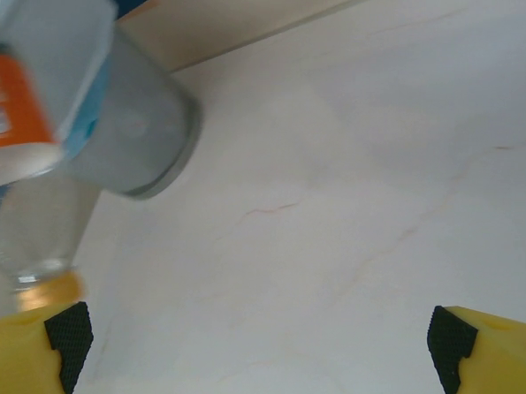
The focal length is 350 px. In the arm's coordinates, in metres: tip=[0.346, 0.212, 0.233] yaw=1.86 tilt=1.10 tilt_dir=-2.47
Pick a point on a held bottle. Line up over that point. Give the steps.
Held bottle: at (9, 109)
Spot straight below the gripper: (437, 366)
Offset right in the image ≈ -0.121 m
Offset up in the image ≈ 0.106 m
Image right, in the arm's axes = (cos(yaw), sin(yaw)) = (cos(1.86), sin(1.86)) = (-0.285, 0.958)
Image up, in the arm's axes = (-sin(yaw), cos(yaw)) = (-0.958, -0.285)
Move = offset right × image right + offset up × image up = -0.121 × (-0.285, 0.958) + 0.106 × (-0.958, -0.285) = (-0.067, -0.146) m
Target = tip + move = (0.346, 0.212) + (-0.067, -0.146) = (0.279, 0.066) m
Distance to move = √((-0.067)² + (-0.146)²) = 0.161 m
Lined up to begin with (within 0.02 m)? 0.161 ≥ 0.02, so no
